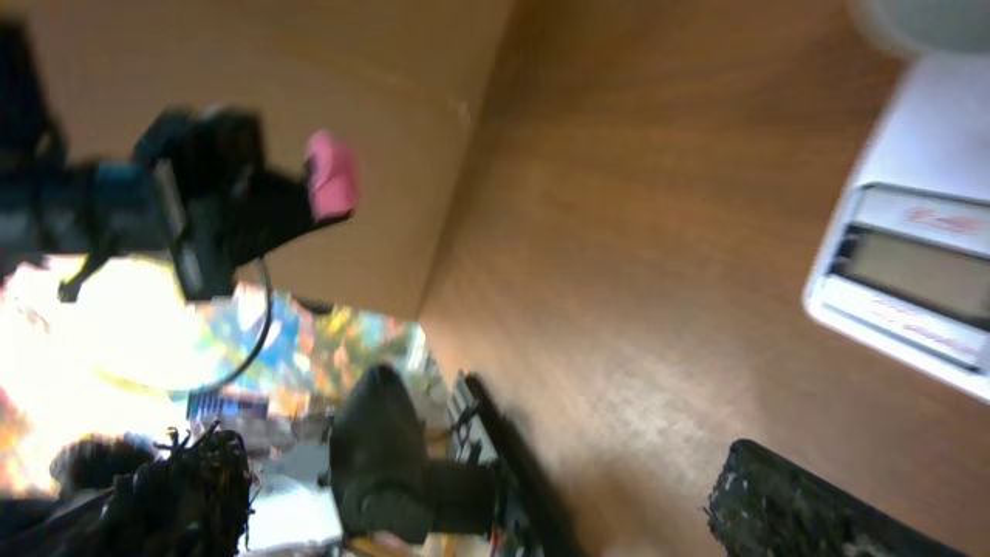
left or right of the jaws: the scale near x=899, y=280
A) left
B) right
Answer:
B) right
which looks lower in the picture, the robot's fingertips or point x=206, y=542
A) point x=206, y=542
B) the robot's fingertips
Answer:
A) point x=206, y=542
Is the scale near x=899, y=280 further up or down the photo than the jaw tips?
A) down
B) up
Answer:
B) up
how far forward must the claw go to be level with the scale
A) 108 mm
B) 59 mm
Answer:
A) 108 mm
